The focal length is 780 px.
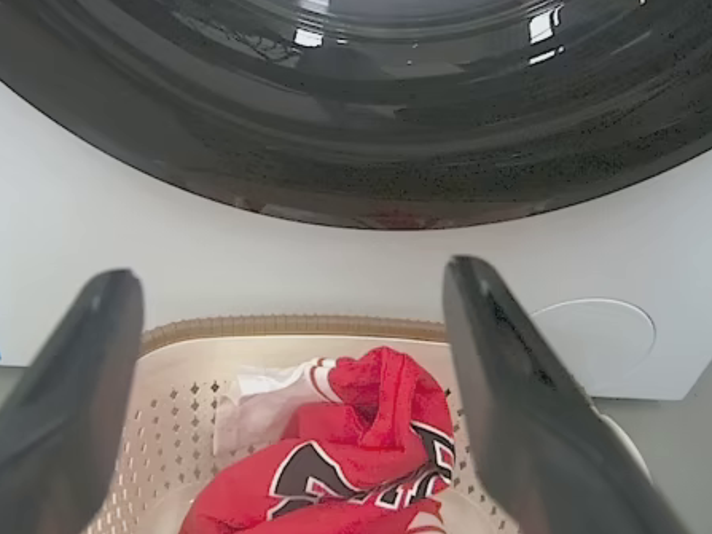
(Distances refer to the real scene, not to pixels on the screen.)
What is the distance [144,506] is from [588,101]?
342 millimetres

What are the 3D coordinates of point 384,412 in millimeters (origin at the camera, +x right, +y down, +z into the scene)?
(13, 67, 381)

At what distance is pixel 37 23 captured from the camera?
0.309m

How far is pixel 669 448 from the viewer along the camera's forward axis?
580 mm

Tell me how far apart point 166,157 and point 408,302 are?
0.197 meters

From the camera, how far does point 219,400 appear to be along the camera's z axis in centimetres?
46.6

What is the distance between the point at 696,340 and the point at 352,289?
243mm

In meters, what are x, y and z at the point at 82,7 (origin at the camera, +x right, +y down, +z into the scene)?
(-0.116, -0.109, 0.312)

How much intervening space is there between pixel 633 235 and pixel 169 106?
0.280 meters

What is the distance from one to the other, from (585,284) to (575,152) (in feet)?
0.491

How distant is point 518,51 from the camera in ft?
1.157

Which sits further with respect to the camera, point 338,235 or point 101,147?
point 338,235

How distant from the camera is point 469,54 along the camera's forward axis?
354mm

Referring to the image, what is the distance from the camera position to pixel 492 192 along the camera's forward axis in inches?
14.97

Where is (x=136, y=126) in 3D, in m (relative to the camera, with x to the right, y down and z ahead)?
(-0.102, -0.065, 0.352)

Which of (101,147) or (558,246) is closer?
(101,147)

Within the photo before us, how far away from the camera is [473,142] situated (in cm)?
36.7

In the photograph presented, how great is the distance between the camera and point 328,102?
1.166ft

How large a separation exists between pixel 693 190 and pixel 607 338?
5.36 inches

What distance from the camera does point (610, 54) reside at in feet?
1.133
